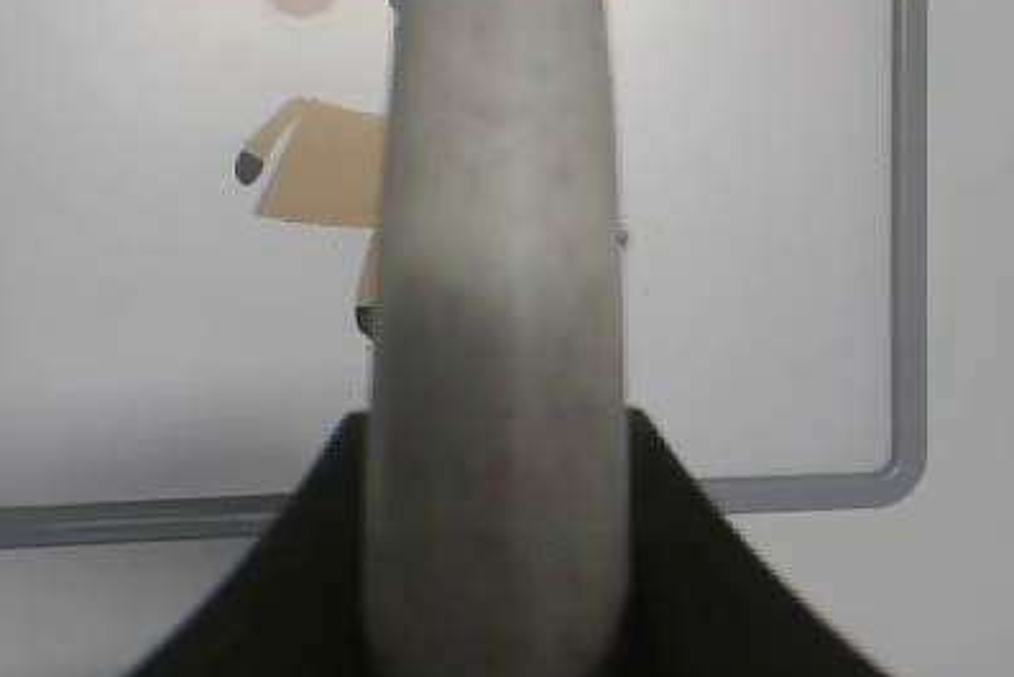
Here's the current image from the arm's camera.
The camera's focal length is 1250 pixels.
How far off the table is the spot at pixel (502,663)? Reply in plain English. The spot at pixel (502,663) is 17.8 centimetres above the table.
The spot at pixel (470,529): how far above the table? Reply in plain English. Relative to the table, the height of the spot at pixel (470,529) is 17.7 centimetres.
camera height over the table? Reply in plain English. The camera is 25.8 centimetres above the table.
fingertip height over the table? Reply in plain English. The fingertips are 13.9 centimetres off the table.
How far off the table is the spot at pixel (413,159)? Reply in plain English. The spot at pixel (413,159) is 17.0 centimetres above the table.
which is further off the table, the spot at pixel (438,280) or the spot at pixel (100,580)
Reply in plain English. The one that's higher is the spot at pixel (438,280).
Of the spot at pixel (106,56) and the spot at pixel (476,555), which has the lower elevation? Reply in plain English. Of the spot at pixel (106,56) and the spot at pixel (476,555), the spot at pixel (106,56) is lower.
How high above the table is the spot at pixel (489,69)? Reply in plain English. Measured up from the table, the spot at pixel (489,69) is at 17.2 centimetres.
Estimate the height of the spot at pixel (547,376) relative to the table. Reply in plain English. Relative to the table, the height of the spot at pixel (547,376) is 17.6 centimetres.
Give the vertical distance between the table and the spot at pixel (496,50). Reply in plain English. Relative to the table, the height of the spot at pixel (496,50) is 17.2 centimetres.
